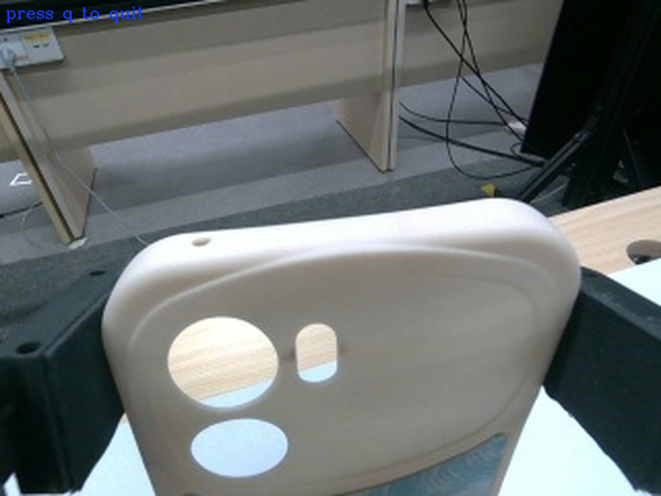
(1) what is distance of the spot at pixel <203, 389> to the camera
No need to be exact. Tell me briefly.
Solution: About 0.3 meters.
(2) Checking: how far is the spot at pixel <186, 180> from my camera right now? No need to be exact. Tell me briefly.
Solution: Estimated at 1.8 meters.
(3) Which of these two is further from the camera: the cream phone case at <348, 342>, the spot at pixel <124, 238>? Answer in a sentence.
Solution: It's the spot at pixel <124, 238>.
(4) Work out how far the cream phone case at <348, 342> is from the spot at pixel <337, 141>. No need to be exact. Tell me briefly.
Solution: Somewhere around 2.0 meters.
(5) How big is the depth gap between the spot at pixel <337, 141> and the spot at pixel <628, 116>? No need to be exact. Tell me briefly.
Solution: By about 0.7 meters.
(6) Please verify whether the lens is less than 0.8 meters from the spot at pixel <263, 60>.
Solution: no
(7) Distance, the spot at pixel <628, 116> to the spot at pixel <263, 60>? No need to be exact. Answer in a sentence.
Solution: My estimate is 1.1 meters.
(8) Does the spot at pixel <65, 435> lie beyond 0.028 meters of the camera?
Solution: yes
